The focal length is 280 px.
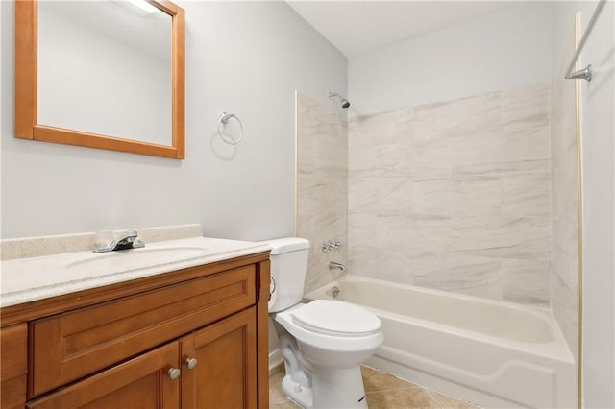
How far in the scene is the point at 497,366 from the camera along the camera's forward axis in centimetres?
145

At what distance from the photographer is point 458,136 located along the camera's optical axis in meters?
2.15

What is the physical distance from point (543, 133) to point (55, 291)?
2565 mm

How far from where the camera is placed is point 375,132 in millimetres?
2521

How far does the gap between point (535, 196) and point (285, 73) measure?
1.93 metres

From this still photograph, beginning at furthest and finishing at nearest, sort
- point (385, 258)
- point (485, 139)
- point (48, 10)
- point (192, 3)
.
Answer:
point (385, 258) → point (485, 139) → point (192, 3) → point (48, 10)

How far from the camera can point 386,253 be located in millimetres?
2453

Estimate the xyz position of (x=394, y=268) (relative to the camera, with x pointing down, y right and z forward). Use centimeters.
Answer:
(56, 76, 242)

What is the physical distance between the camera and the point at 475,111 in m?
2.09

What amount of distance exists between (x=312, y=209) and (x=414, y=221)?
0.87 meters

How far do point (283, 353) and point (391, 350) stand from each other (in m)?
0.68

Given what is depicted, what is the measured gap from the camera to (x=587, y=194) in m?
1.10

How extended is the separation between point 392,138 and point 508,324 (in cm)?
164

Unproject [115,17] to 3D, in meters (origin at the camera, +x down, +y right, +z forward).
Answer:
(-0.76, -0.78, 1.13)

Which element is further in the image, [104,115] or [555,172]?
[555,172]

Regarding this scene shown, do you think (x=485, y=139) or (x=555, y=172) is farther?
(x=485, y=139)

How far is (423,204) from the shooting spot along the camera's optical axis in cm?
229

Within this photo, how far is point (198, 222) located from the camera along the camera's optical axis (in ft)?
4.60

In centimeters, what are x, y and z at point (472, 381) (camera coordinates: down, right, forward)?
(97, 90, 151)

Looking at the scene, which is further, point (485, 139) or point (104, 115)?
point (485, 139)

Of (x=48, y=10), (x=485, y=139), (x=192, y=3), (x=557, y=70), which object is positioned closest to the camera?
(x=48, y=10)

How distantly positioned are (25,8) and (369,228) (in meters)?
2.38

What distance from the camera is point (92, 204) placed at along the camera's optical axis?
3.43 feet
